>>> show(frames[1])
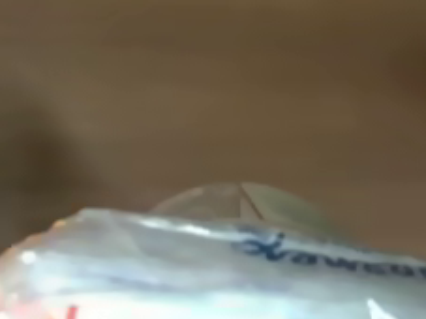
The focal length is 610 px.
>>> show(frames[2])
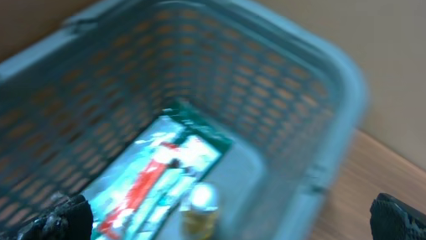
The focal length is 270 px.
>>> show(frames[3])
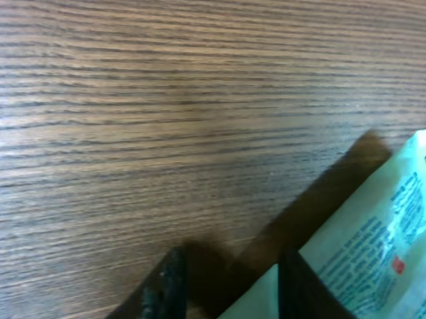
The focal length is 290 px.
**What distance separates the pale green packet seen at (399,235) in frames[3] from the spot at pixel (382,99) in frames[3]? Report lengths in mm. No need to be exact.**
around 60mm

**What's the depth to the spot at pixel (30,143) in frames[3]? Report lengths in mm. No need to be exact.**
around 90mm

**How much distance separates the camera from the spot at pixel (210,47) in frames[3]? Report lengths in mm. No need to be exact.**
around 102mm

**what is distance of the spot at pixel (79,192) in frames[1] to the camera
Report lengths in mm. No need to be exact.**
around 504mm

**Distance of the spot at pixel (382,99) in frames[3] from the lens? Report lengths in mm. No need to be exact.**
around 124mm

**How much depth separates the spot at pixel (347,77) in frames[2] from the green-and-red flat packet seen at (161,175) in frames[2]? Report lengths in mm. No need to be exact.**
around 160mm

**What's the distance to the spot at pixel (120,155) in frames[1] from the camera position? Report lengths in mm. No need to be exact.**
around 521mm

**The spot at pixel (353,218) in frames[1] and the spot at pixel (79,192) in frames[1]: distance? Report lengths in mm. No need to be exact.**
around 229mm

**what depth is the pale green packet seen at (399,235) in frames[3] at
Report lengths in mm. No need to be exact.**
around 102mm

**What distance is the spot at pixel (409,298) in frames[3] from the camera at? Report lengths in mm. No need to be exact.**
around 99mm

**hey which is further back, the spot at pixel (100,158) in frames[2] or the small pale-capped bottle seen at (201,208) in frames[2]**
the spot at pixel (100,158) in frames[2]

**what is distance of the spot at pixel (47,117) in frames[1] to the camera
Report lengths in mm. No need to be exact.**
around 530mm

